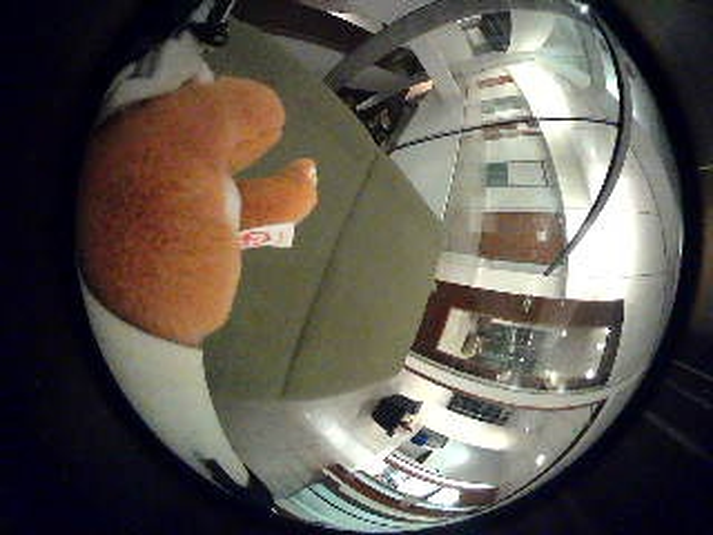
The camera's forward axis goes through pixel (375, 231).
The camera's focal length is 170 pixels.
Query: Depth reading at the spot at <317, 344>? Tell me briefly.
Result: Approximately 319 millimetres.
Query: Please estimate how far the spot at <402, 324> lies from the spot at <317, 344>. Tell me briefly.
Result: 348 millimetres
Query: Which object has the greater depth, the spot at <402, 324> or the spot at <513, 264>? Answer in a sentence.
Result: It's the spot at <513, 264>.
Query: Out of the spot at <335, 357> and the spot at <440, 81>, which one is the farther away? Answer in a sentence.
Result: The more distant is the spot at <440, 81>.
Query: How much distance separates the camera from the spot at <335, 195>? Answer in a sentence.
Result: It's 351 millimetres away.
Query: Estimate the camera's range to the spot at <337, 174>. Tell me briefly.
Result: Depth: 352 millimetres.
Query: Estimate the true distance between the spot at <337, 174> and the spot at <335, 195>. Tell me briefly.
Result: Roughly 45 millimetres in a straight line.
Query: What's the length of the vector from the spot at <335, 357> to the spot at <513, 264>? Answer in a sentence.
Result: My estimate is 1723 millimetres.
